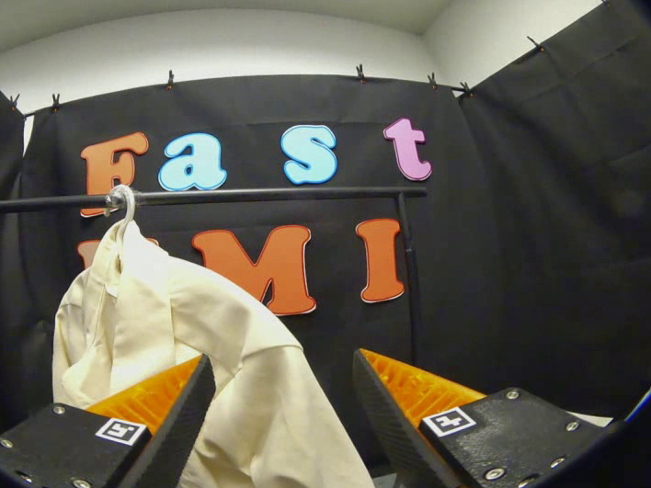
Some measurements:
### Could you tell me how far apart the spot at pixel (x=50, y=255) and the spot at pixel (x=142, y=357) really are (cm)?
About 98.9 cm.

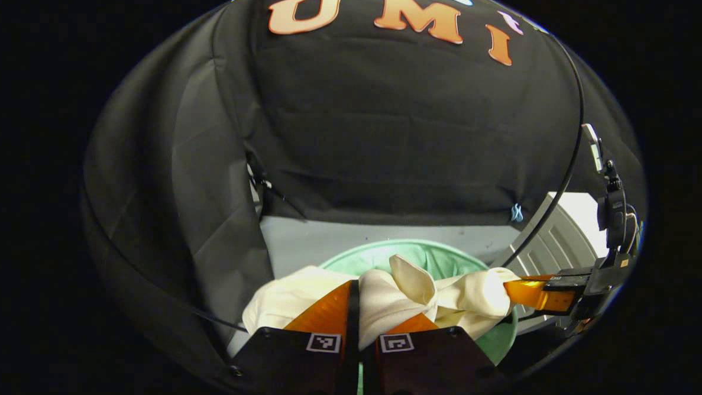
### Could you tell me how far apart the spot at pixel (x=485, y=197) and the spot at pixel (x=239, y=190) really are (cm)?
About 123.8 cm.

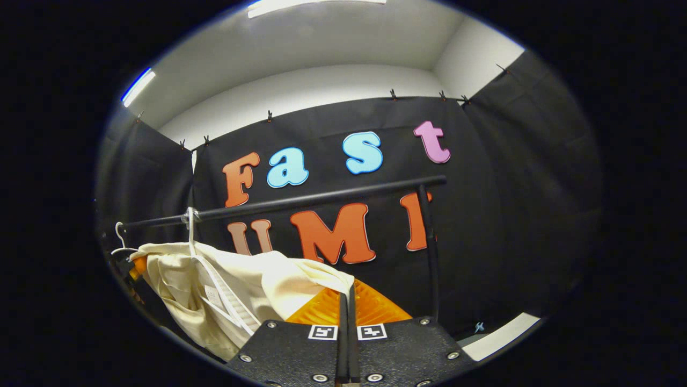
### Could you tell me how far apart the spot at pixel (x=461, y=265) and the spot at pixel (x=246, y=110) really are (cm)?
About 217.3 cm.

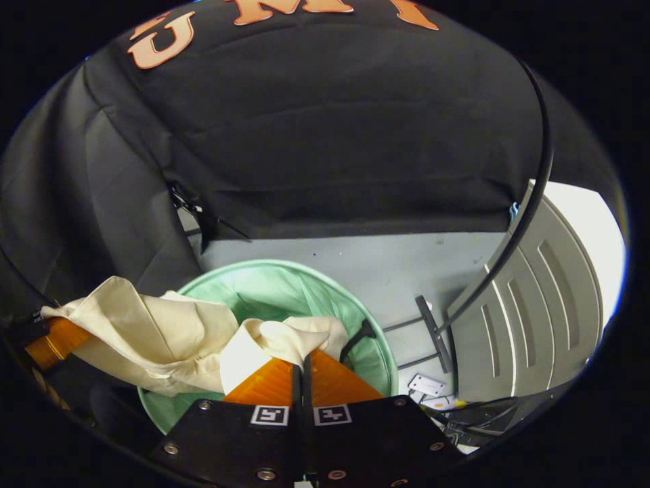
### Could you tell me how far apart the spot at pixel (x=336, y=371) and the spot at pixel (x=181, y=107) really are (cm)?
About 91.5 cm.

